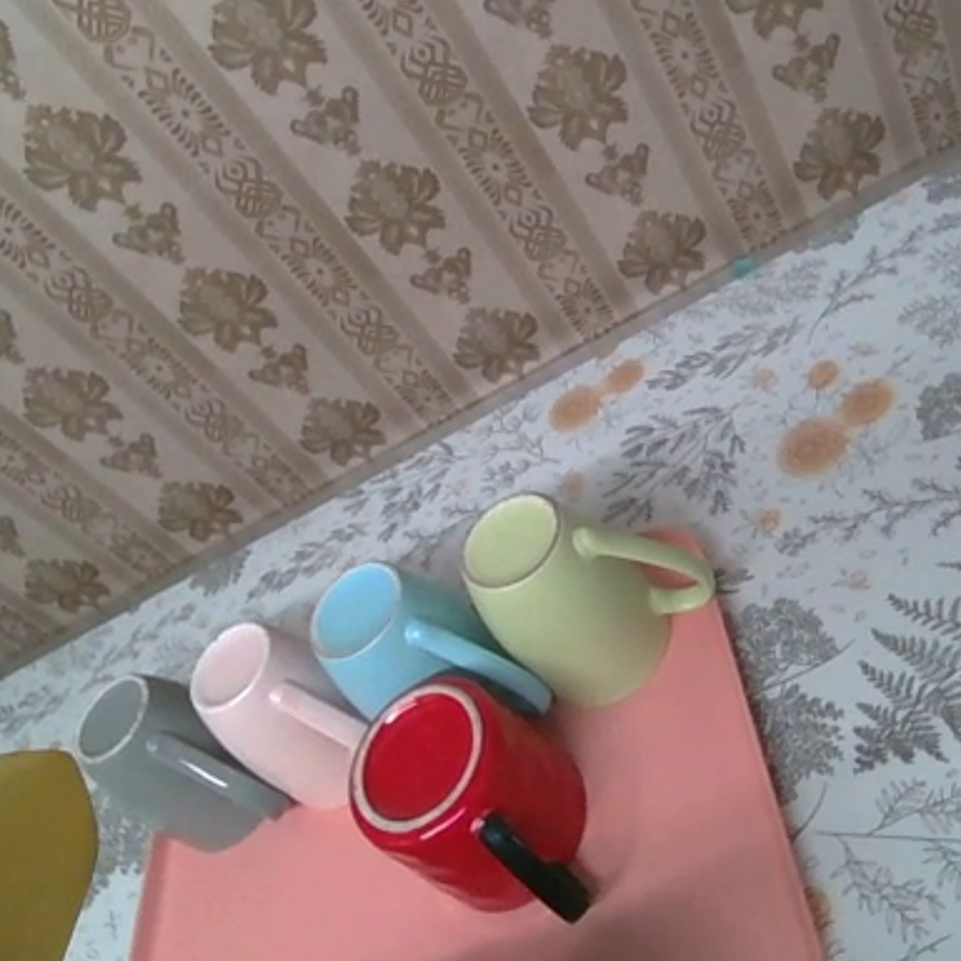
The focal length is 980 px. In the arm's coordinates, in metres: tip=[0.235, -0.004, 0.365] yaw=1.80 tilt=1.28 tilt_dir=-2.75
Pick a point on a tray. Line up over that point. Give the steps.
Tray: pixel (691, 884)
Going straight down, the gripper lands: below the image
Offset right in the image ~ -0.119 m
Offset up in the image ~ 0.125 m
Image right, in the arm's axes = (cos(yaw), sin(yaw)) = (cos(1.80), sin(1.80)) = (-0.227, 0.974)
Image up, in the arm's axes = (-sin(yaw), cos(yaw)) = (-0.974, -0.227)
Move = offset right * image right + offset up * image up = -0.119 * (-0.227, 0.974) + 0.125 * (-0.974, -0.227) = (-0.095, -0.144) m
New position = tip + move = (0.235, -0.004) + (-0.095, -0.144) = (0.140, -0.148) m
Distance to move = sqrt((-0.095)**2 + (-0.144)**2) = 0.173 m
Already lined up (within 0.02 m)? 0.173 >= 0.02, so no
